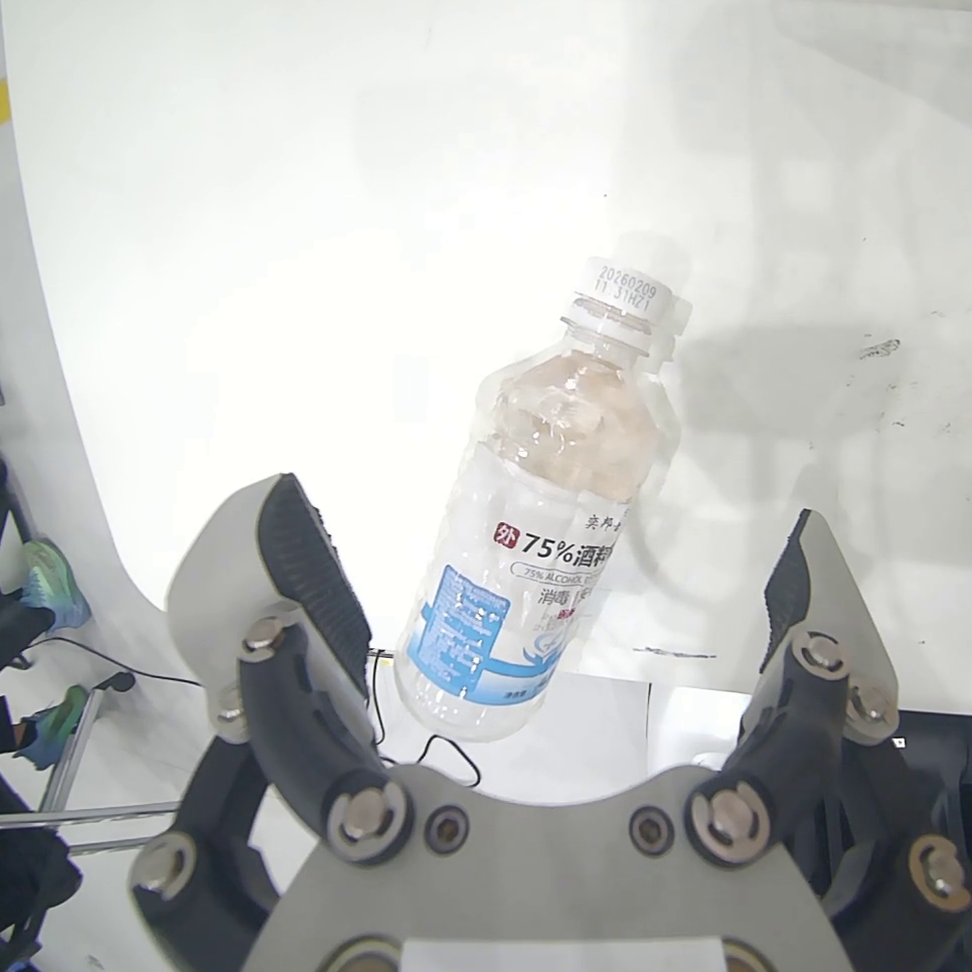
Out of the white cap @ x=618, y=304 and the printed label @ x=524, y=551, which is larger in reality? The printed label.
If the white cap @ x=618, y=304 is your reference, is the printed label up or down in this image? Down.
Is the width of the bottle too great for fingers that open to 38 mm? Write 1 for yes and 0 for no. 1
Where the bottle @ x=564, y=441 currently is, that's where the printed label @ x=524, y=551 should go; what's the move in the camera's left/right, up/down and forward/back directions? Right 12 mm, up 34 mm, back 5 mm.
